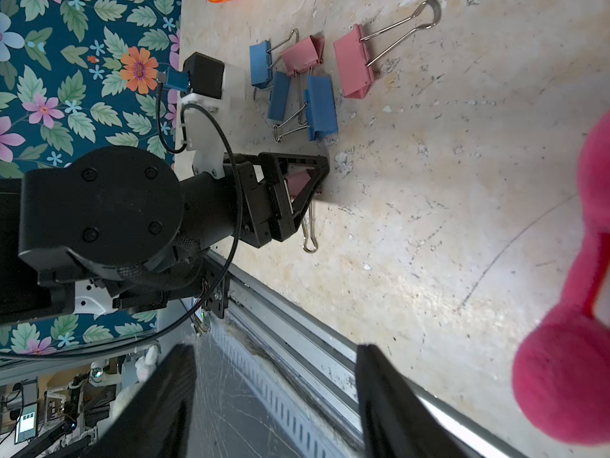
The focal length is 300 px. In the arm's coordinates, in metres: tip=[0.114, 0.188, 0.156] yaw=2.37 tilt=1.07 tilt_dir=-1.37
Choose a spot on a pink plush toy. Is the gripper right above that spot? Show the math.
Pink plush toy: pixel (596, 368)
Where the gripper would land: (482, 291)
Offset right in the image: about 0.057 m
Offset up in the image: about -0.003 m
Image right, in the arm's axes = (cos(yaw), sin(yaw)) = (cos(2.37), sin(2.37)) = (-0.717, 0.697)
Image up, in the arm's axes = (-sin(yaw), cos(yaw)) = (-0.697, -0.717)
Move = offset right * image right + offset up * image up = 0.057 * (-0.717, 0.697) + (-0.003) * (-0.697, -0.717) = (-0.039, 0.042) m
Goal = tip + move = (0.114, 0.188) + (-0.039, 0.042) = (0.075, 0.230) m
Length of the move = sqrt((-0.039)^2 + 0.042^2) = 0.057 m
Lined up (within 0.02 m)? 0.057 >= 0.02, so no
